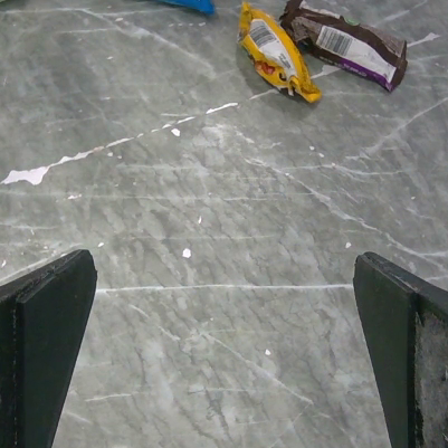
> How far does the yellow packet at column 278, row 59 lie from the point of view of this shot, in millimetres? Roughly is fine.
About 382 mm.
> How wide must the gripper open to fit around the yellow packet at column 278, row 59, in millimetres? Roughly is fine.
39 mm or so.
